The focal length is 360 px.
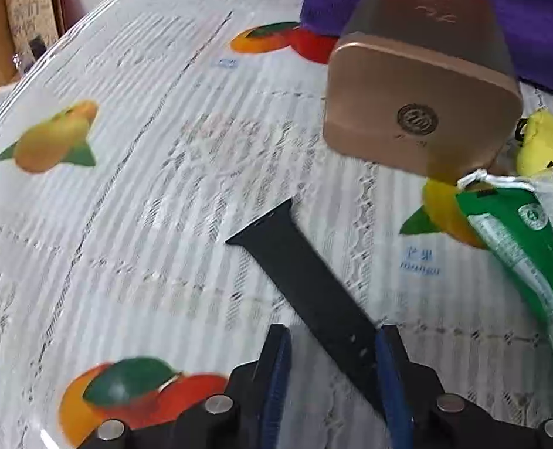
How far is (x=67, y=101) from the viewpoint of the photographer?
0.21 m

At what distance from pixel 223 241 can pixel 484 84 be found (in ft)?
0.40

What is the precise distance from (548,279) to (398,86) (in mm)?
100

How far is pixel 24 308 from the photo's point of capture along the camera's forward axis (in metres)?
0.14

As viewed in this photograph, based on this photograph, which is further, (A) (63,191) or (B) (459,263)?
(A) (63,191)

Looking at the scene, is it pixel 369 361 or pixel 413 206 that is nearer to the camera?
pixel 369 361

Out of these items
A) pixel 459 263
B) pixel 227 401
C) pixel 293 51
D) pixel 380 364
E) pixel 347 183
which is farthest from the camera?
pixel 293 51

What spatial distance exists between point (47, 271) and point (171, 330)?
2.87 inches

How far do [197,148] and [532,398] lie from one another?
0.19 metres

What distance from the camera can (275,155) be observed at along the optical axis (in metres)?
0.17

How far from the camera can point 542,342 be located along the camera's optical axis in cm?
11.5

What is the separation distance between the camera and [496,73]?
11.3 centimetres

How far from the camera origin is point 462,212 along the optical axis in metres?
0.15

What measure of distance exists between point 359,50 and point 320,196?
0.215 ft

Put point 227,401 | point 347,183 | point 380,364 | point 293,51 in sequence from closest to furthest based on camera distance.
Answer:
point 227,401 < point 380,364 < point 347,183 < point 293,51

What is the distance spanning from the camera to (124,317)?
0.13 m

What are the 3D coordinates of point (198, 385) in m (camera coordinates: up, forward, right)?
(-0.057, 0.119, -0.030)

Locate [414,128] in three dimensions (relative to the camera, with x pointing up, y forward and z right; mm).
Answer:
(42, 143, 58)

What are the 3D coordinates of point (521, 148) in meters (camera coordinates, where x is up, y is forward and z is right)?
(0.039, 0.142, 0.116)

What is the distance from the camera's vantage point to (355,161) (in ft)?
0.56

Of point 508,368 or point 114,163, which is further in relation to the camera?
point 114,163

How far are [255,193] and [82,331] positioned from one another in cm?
9.7

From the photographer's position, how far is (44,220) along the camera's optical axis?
160 millimetres
